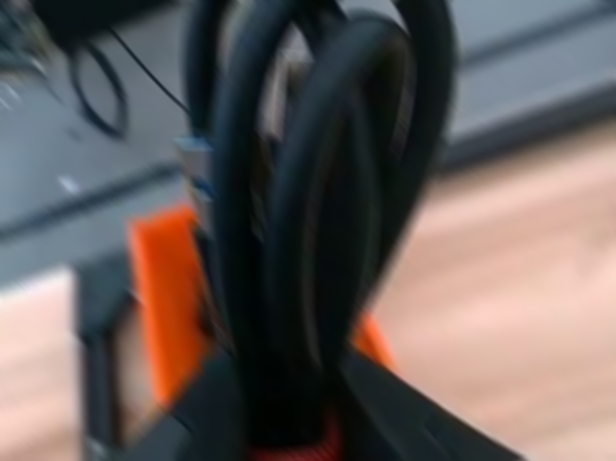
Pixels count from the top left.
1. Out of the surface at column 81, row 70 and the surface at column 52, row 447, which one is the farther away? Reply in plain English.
Of the surface at column 81, row 70 and the surface at column 52, row 447, the one with the larger depth is the surface at column 81, row 70.
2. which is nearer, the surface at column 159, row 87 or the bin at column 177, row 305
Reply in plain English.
Depth-wise, of the surface at column 159, row 87 and the bin at column 177, row 305, the nearer is the bin at column 177, row 305.
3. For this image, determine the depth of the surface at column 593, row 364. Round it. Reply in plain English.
The camera depth at the surface at column 593, row 364 is 0.3 metres.
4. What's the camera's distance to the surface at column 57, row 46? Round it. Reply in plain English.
The camera is separated from the surface at column 57, row 46 by 2.2 metres.
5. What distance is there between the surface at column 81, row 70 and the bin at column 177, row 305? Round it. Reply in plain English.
The direct distance between the surface at column 81, row 70 and the bin at column 177, row 305 works out to 2.1 metres.
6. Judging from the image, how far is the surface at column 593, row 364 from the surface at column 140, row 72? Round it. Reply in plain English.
The distance separating the surface at column 593, row 364 and the surface at column 140, row 72 is roughly 2.0 metres.
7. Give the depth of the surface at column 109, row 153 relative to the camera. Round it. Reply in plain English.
The distance from the camera to the surface at column 109, row 153 is 1.9 metres.
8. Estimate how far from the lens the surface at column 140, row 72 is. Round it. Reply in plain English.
Relative to the camera, the surface at column 140, row 72 sits at a depth of 2.1 metres.
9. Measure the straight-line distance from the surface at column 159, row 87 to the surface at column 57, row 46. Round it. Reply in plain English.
The Euclidean distance from the surface at column 159, row 87 to the surface at column 57, row 46 measures 0.5 metres.
